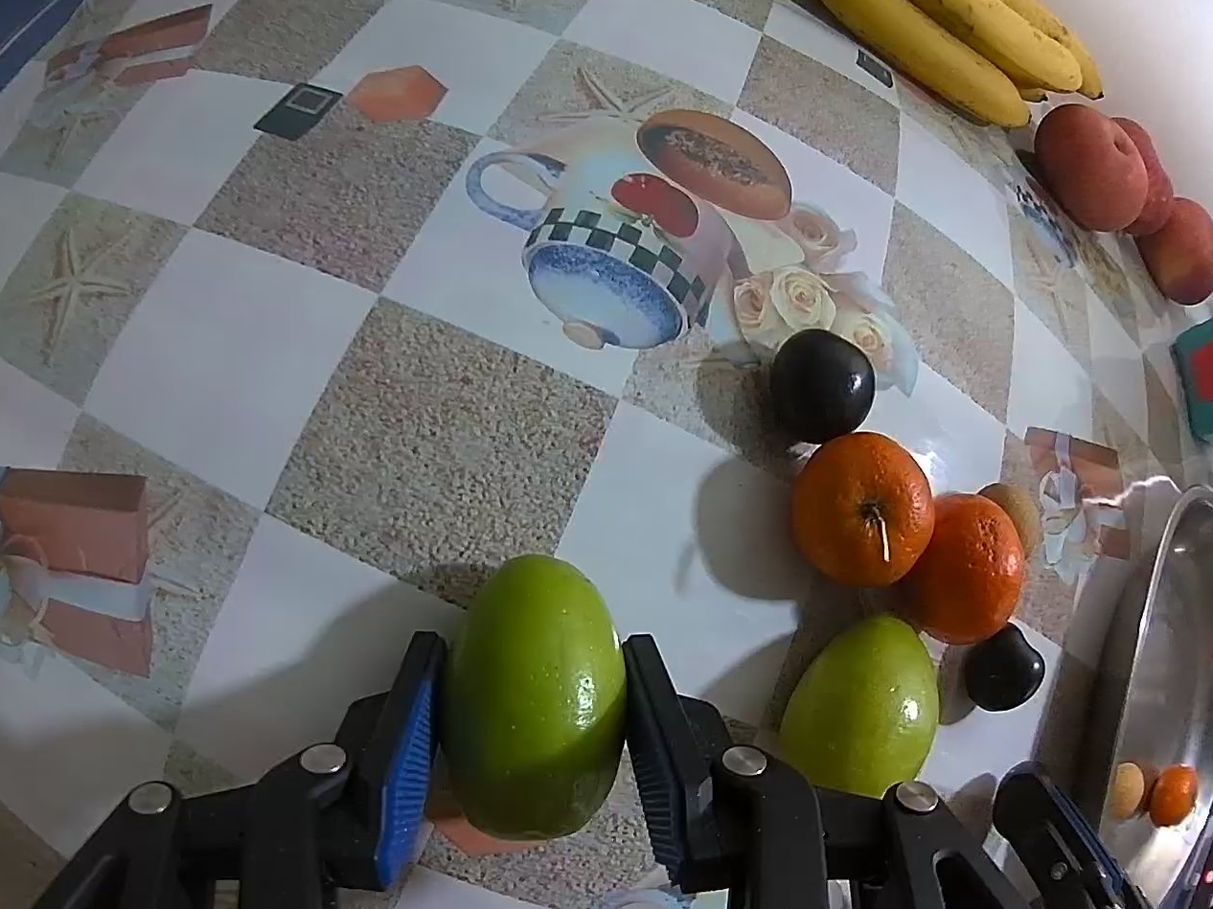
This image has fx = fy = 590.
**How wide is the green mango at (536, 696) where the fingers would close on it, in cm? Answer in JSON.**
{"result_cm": 3.2}

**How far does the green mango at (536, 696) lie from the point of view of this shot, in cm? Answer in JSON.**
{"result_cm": 9.4}

